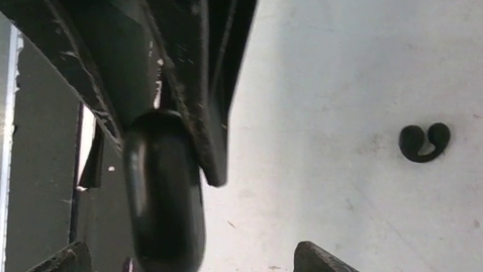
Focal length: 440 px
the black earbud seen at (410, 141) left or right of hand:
Right
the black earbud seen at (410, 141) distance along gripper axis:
10.0 centimeters
